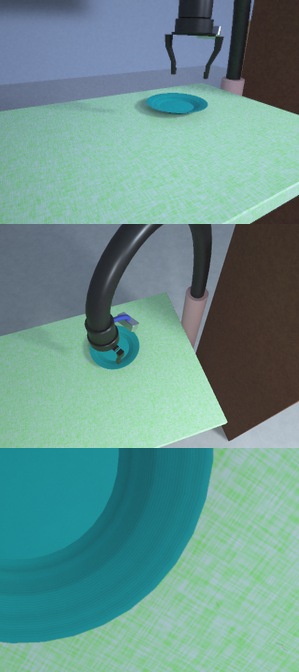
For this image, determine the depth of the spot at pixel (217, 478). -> About 19.1 centimetres
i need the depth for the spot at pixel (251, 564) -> About 20.4 centimetres
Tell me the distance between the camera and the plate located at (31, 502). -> About 19.0 centimetres
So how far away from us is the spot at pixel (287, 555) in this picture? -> About 20.3 centimetres
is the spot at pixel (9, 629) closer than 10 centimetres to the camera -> No
